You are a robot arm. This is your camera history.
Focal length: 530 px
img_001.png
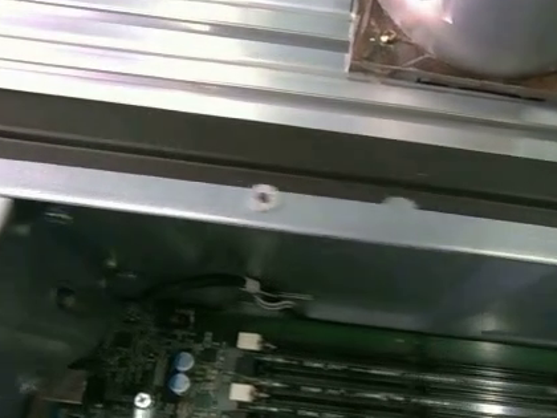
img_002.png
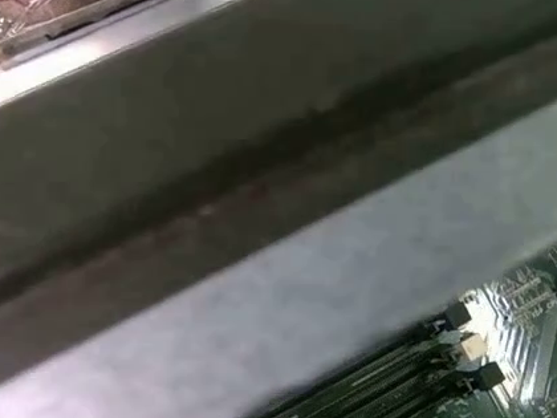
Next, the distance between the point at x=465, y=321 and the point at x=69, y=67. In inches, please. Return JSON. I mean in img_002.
{"answer_in": 7.1}
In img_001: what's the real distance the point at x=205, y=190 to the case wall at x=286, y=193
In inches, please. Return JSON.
{"answer_in": 0.5}
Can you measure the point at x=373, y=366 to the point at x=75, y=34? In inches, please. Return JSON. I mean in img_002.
{"answer_in": 7.0}
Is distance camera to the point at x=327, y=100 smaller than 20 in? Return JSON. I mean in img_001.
{"answer": true}
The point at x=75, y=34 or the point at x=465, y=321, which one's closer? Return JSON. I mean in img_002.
{"answer": "point at x=465, y=321"}
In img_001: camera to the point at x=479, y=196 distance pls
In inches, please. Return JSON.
{"answer_in": 3.5}
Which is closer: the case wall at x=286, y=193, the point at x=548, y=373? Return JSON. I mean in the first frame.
{"answer": "case wall at x=286, y=193"}
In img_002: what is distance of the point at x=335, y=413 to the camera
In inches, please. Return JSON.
{"answer_in": 6.4}
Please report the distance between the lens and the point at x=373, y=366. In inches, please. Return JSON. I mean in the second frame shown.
{"answer_in": 6.5}
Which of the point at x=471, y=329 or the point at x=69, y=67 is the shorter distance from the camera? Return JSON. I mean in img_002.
{"answer": "point at x=471, y=329"}
